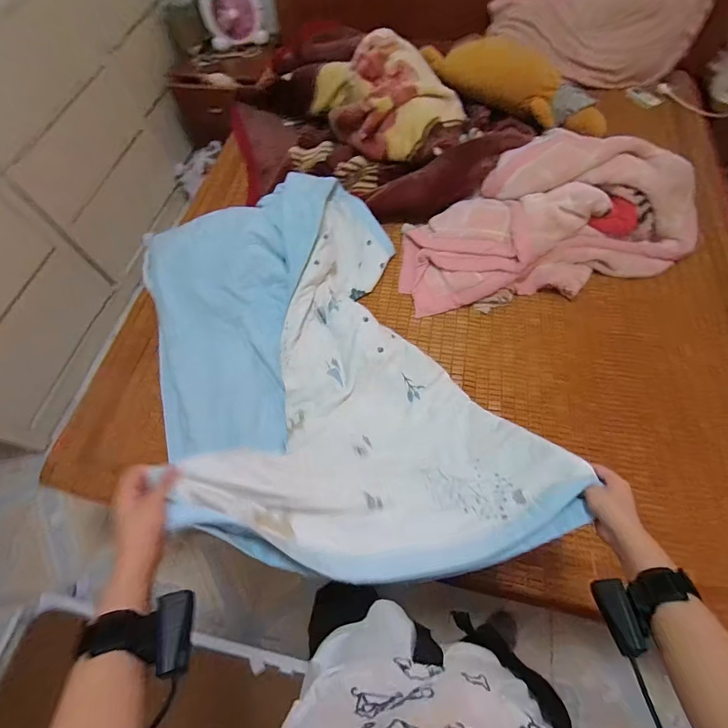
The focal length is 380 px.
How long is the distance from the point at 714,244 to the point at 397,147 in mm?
965

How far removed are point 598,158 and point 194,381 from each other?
3.991 ft

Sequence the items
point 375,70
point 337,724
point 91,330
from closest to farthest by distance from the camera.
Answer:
1. point 337,724
2. point 375,70
3. point 91,330

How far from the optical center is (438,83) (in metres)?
1.251

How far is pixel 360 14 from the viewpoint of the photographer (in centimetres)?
163.8

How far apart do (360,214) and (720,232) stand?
3.396ft

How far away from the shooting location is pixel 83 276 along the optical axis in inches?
56.54

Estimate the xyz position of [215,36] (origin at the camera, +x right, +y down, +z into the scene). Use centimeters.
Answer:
(-67.2, -148.7, 173.4)

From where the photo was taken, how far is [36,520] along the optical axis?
3.933 feet

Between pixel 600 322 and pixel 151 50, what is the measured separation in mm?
2051

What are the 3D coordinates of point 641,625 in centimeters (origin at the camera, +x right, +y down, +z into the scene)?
(29.2, 27.5, 40.2)

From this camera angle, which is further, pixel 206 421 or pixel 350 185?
pixel 350 185

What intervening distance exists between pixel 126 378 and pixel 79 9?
4.665ft

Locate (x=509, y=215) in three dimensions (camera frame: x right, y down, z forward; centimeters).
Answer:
(39.3, -40.0, 103.3)

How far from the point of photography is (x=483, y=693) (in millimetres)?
306

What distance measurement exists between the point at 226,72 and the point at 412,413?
74.70 inches

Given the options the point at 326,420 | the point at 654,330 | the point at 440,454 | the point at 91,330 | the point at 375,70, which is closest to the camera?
the point at 440,454

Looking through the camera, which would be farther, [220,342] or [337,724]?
[220,342]

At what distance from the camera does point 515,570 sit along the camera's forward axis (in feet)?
2.538

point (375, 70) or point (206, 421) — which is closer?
point (206, 421)

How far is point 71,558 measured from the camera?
114.9 cm

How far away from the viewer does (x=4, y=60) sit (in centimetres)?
118.2

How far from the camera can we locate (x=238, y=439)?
0.883 m
